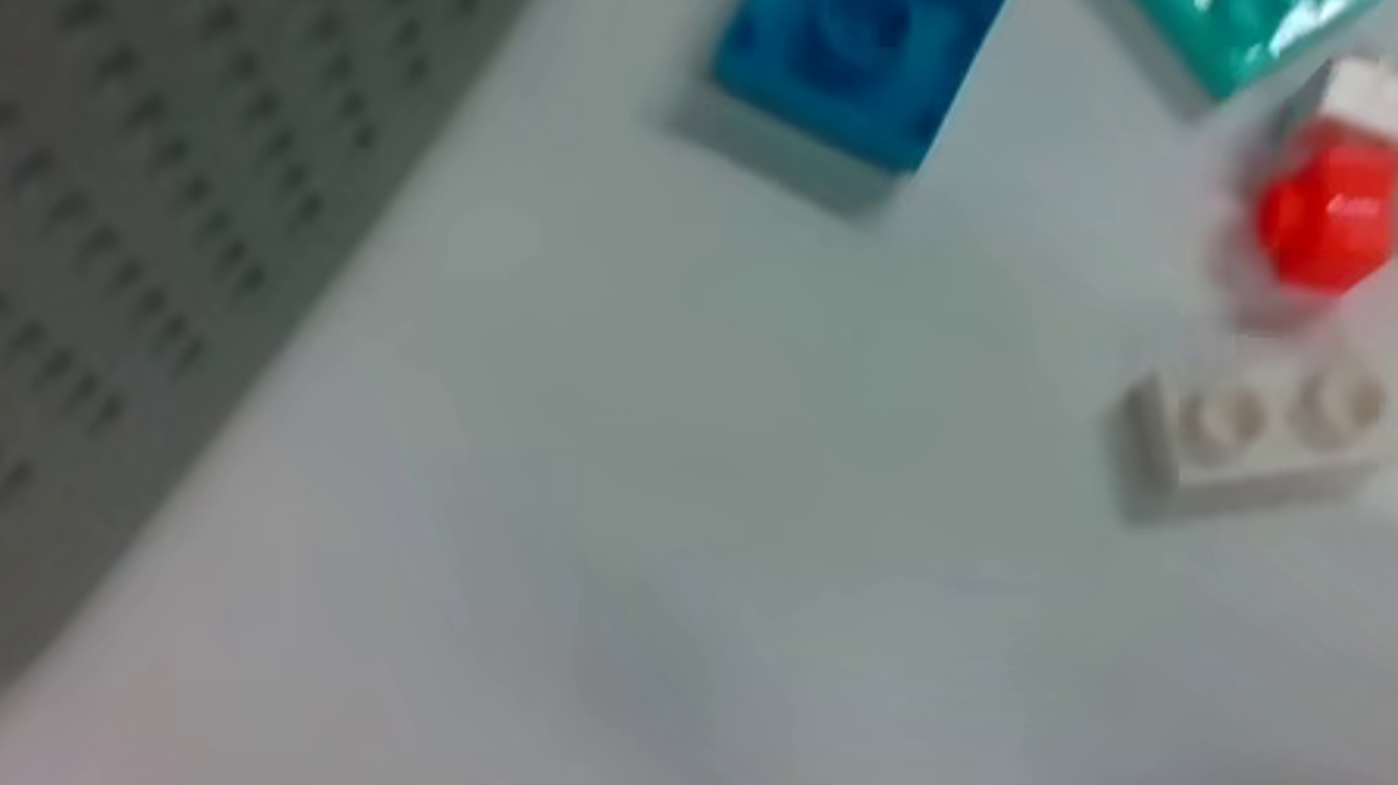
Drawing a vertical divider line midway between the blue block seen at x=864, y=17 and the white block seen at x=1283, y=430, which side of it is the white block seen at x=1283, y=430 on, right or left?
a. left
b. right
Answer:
b
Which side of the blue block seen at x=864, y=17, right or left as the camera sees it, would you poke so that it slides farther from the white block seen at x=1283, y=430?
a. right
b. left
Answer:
a
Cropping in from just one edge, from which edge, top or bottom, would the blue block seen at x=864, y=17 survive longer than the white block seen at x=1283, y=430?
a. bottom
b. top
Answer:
a
